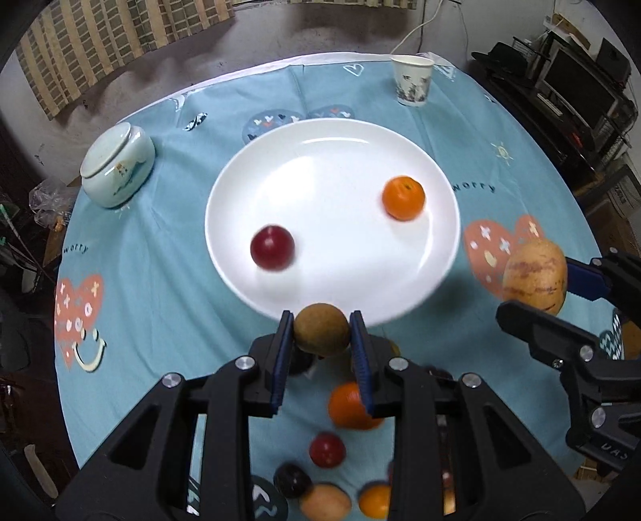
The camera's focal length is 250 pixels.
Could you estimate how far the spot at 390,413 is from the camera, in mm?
65 millimeters
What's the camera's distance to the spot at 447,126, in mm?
314 millimeters
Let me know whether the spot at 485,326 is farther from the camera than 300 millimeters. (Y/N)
N
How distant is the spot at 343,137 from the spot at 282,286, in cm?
19.8 centimeters
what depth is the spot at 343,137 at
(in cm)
28.5 centimeters
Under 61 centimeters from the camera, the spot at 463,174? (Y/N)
Y
